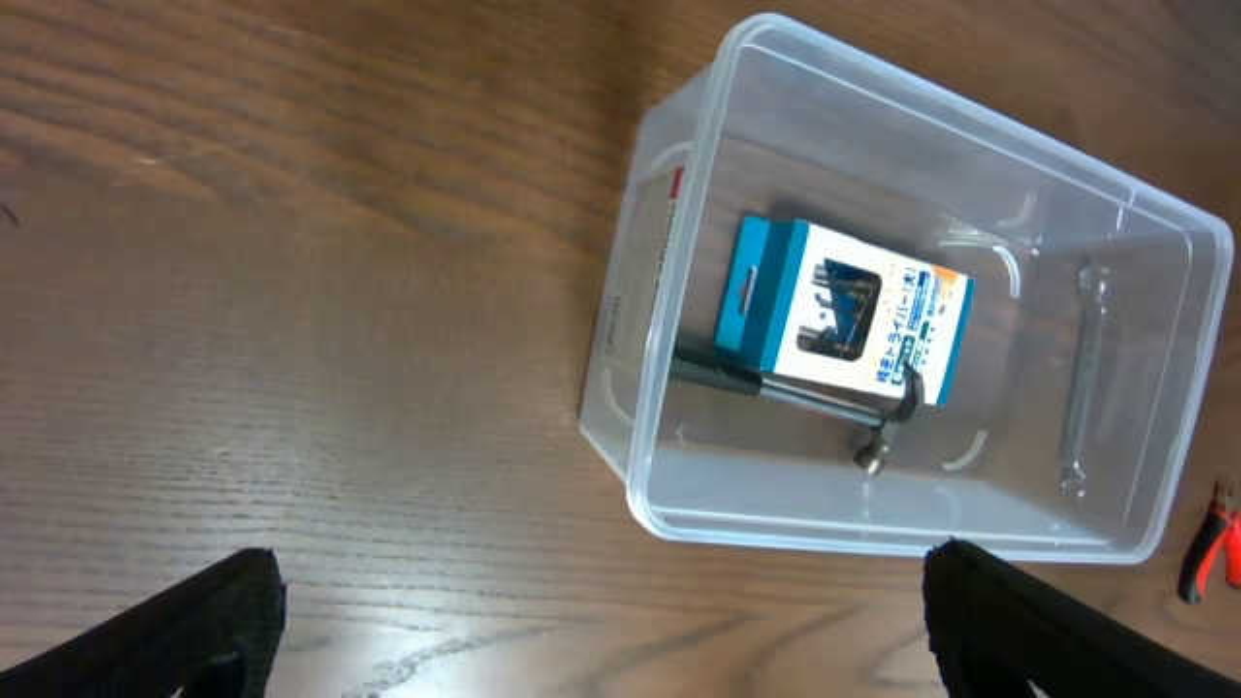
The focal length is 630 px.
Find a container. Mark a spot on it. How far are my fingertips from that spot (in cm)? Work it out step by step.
Where the fingertips would meet: at (620, 573), depth ≈ 9.5 cm
Container: at (803, 132), depth ≈ 31.5 cm
Ahead = object depth - fingertip depth = 31.5 - 9.5 = 22.0 cm
Right of the fingertips ≈ 9.0 cm
Down from the fingertips ≈ -14.3 cm
Straight-line distance = √(ahead² + right² + down²) = √(22.0² + 9.0² + (-14.3)²) = 27.7 cm
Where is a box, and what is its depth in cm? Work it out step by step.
Position in the image: (842, 311)
Edges: (826, 385), (861, 242)
Apparent size = √((861 - 826)² + (385 - 242)²) = 147 px
Actual size ≈ 7.5 cm
Depth = focal length × actual size / apparent size = 630 × 7.5 / 147 = 32.1 cm
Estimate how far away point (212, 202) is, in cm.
24.1
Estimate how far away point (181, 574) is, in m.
0.252
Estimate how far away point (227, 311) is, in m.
0.247
